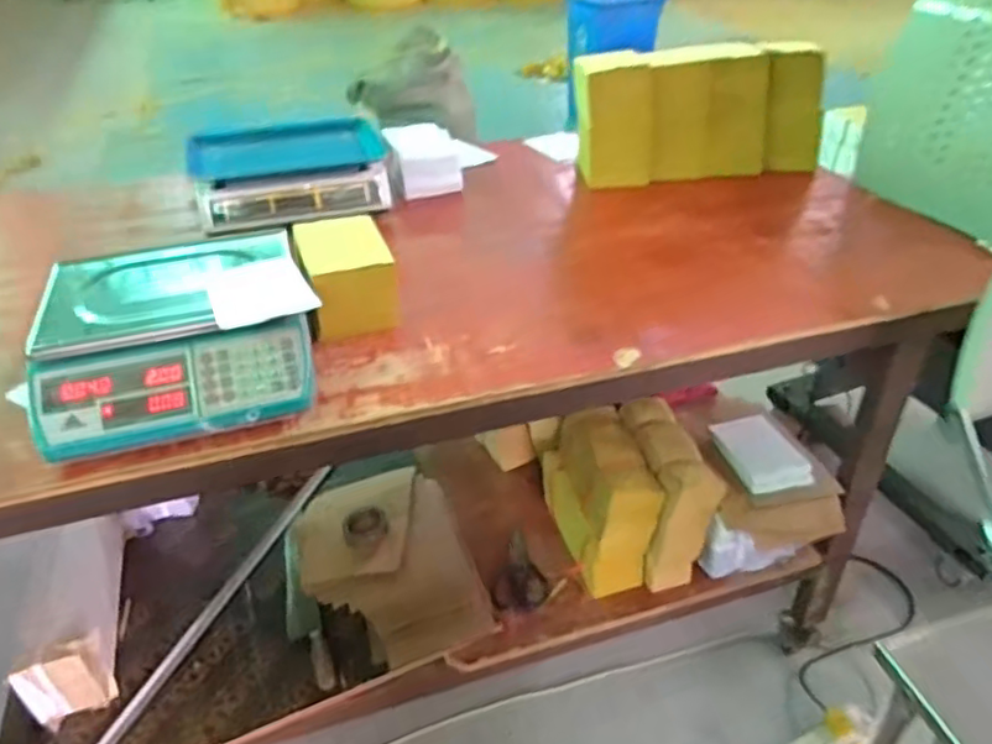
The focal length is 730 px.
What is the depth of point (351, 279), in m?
0.968
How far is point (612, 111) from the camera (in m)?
1.327
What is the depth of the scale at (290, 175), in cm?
129.7
